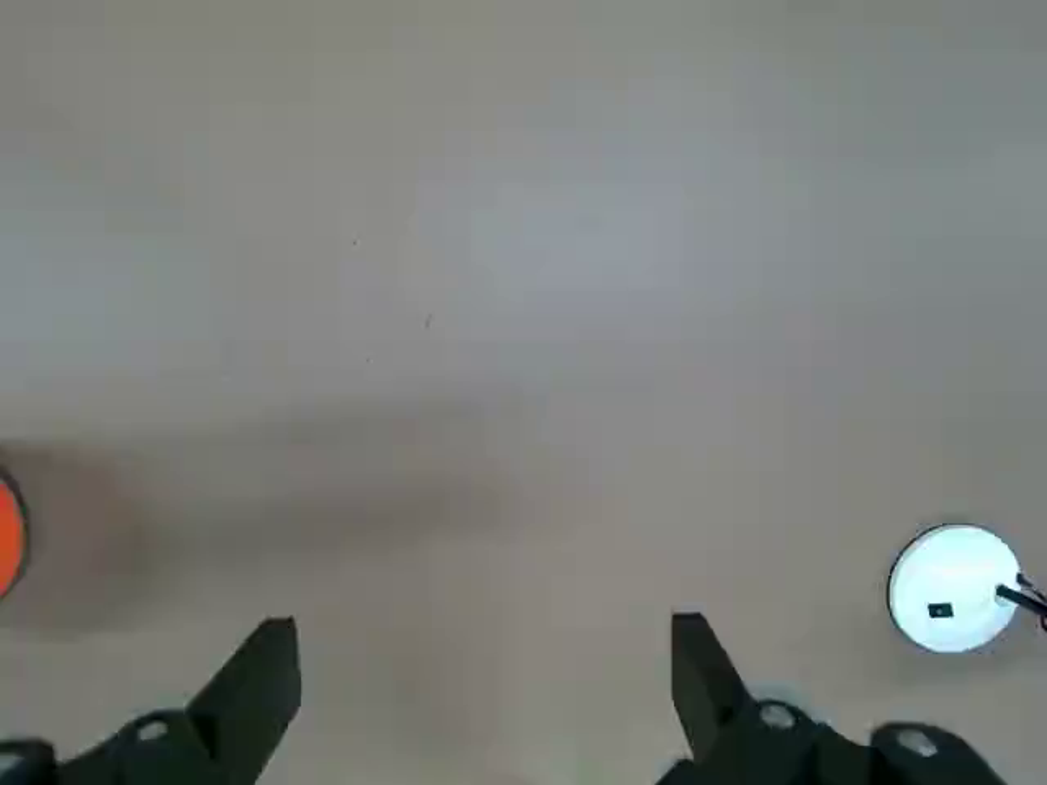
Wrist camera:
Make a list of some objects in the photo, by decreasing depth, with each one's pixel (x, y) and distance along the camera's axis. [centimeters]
- white round device: [943, 586], 65.6 cm
- orange round object: [13, 542], 58.5 cm

